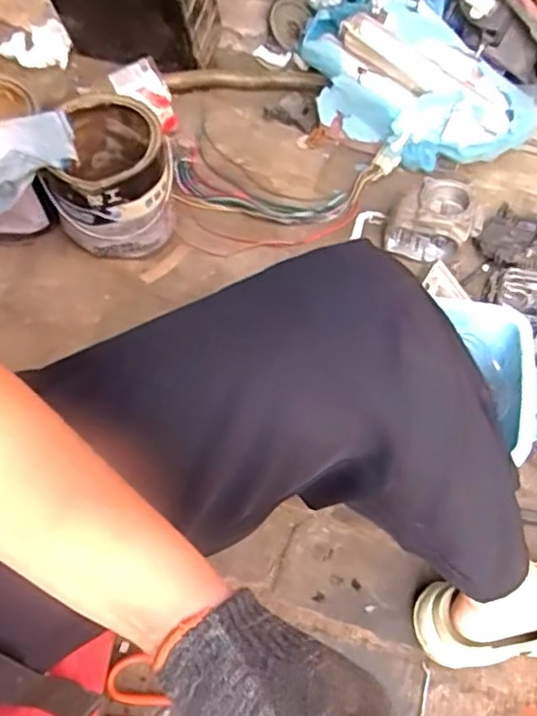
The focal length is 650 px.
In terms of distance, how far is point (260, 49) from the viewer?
1.27 m

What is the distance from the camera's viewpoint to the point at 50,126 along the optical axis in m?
0.92

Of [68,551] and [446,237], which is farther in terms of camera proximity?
[446,237]

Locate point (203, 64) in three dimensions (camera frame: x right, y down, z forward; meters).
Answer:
(-0.107, -0.489, 1.213)

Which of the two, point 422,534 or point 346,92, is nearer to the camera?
point 422,534

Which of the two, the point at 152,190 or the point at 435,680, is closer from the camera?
the point at 435,680

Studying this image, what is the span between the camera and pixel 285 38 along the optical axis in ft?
4.18

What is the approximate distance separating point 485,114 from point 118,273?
1.893 ft

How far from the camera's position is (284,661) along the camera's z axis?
0.24 m

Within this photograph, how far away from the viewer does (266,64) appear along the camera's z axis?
1.22 meters

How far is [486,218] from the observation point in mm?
993

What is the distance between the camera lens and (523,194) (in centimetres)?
100.9

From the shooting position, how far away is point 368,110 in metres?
1.02

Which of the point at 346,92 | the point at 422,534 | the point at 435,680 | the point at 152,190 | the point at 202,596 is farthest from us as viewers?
the point at 346,92

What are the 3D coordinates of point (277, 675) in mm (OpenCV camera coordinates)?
(4, 124, 238)

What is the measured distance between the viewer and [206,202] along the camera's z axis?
3.470 feet

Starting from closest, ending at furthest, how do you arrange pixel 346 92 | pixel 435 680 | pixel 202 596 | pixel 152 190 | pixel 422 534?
pixel 202 596, pixel 422 534, pixel 435 680, pixel 152 190, pixel 346 92

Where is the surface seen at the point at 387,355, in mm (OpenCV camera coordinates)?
(68, 1, 369)

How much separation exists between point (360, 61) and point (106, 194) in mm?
430

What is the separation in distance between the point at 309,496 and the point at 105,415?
0.502ft

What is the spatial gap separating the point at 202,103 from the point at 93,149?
23.1 centimetres

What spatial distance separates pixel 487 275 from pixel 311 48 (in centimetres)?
42.7

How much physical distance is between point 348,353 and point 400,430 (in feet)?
0.21
